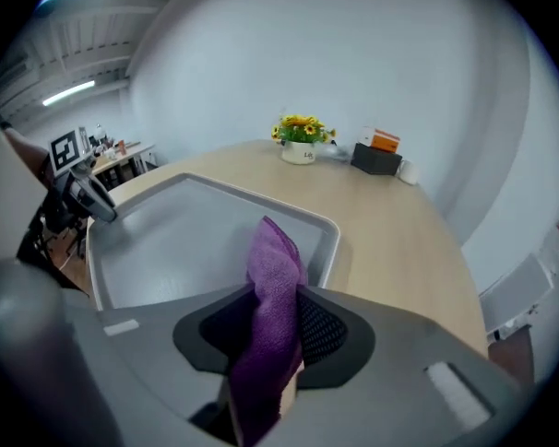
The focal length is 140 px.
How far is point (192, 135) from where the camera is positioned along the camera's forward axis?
124.2cm

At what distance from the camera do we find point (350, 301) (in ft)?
0.241

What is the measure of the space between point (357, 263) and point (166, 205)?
1.119 ft

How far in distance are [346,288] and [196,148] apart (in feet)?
6.005

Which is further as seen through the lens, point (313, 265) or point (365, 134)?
point (365, 134)

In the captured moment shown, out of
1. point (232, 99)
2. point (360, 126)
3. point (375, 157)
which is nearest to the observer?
point (375, 157)

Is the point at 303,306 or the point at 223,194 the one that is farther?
the point at 223,194

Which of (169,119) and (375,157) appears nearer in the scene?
(375,157)

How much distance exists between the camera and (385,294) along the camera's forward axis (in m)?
0.139

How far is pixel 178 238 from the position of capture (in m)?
0.170

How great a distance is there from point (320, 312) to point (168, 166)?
657mm

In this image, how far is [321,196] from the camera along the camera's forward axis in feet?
1.005

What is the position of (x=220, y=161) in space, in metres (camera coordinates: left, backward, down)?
(0.218, -0.466, -0.229)

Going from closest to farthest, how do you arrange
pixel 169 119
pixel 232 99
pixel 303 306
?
pixel 303 306 → pixel 232 99 → pixel 169 119

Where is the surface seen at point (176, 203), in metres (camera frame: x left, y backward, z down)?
(0.200, -0.231, -0.038)

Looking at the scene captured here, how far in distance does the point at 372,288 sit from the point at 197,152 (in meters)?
1.832

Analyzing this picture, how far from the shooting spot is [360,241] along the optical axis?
0.207 meters

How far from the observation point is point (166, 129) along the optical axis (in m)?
1.432

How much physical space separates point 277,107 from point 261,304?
0.999 meters

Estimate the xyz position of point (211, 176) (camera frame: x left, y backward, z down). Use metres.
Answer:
(0.194, -0.361, -0.134)

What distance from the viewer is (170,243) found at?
0.161 m

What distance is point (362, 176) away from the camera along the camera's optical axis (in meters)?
0.448

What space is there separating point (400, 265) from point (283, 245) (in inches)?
7.83
